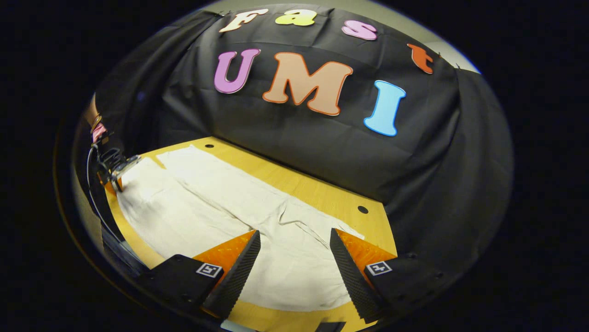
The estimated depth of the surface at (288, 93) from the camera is 476 mm.
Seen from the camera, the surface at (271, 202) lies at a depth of 404 mm.
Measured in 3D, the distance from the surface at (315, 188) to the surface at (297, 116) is 312 mm.
